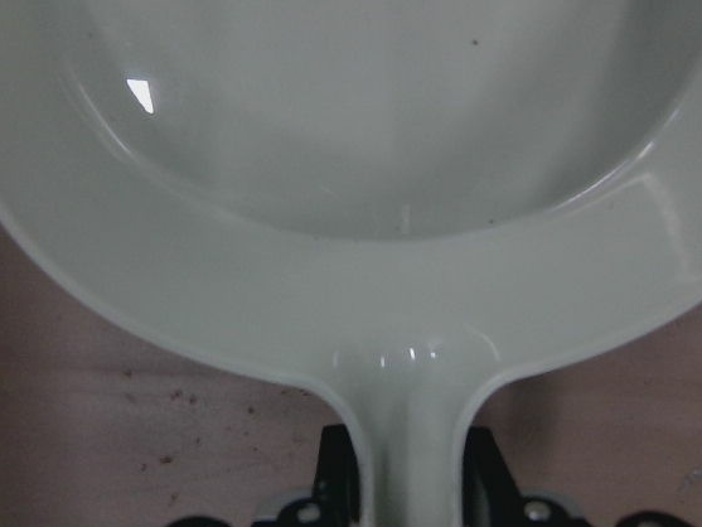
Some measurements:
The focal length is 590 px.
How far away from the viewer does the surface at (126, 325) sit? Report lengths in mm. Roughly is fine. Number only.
139

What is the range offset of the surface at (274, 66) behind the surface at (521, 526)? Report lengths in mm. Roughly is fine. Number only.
66

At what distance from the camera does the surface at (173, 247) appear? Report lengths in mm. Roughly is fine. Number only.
165

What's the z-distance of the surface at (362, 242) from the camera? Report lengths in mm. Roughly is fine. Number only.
185

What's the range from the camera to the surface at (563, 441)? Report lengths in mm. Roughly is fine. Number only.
232

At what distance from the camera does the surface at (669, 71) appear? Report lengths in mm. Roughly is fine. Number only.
163

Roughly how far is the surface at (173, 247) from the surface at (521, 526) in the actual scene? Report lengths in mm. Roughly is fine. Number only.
112

